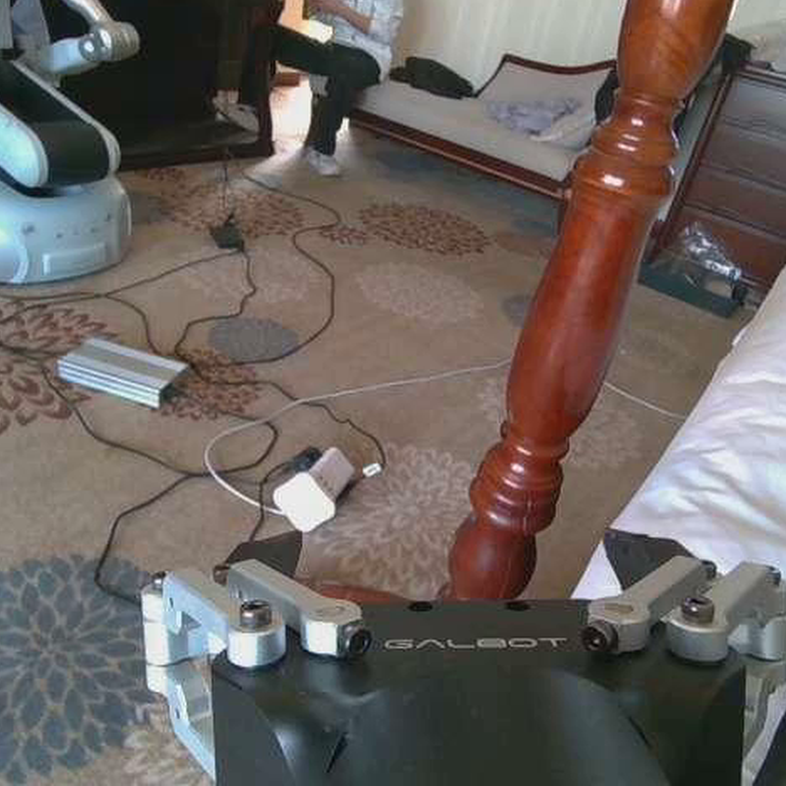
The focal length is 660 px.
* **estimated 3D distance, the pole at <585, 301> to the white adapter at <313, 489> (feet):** 2.5
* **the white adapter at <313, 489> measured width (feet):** 0.3
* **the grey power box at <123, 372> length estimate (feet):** 0.8
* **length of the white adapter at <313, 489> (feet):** 0.6
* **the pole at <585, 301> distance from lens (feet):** 2.1
